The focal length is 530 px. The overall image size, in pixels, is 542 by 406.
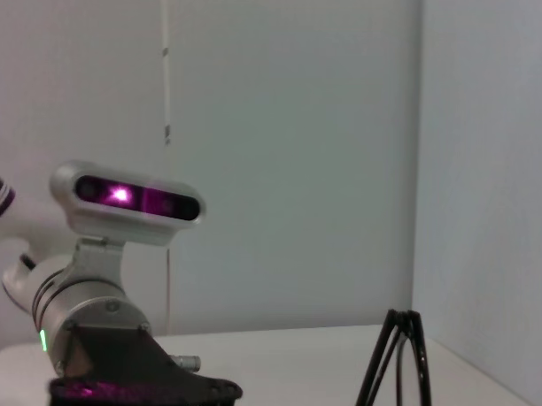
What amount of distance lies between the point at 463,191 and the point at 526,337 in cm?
20.2

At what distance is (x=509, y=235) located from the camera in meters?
0.623

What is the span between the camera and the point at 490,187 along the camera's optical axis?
658 mm

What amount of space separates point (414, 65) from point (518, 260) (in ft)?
1.077

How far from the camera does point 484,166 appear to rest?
667 millimetres

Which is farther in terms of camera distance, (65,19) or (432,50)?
(432,50)

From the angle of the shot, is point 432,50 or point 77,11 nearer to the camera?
point 77,11

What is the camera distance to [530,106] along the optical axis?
59.2 centimetres

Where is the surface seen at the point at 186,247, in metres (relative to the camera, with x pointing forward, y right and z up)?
(0.728, -0.115, -0.060)

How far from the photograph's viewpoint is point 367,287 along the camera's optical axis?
83.0cm

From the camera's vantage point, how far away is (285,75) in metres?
0.730

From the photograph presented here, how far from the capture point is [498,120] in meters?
0.642

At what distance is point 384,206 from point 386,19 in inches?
10.67

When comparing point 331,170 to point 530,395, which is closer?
point 530,395

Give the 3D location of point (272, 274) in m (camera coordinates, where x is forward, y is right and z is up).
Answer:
(0.776, 0.002, -0.104)

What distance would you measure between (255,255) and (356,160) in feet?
0.665

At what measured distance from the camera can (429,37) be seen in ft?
2.571

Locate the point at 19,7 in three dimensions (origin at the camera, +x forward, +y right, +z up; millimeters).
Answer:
(618, -286, 223)

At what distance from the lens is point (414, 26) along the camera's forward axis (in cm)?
77.8

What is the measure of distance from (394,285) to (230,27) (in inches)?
18.02

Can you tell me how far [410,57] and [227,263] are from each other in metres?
0.399
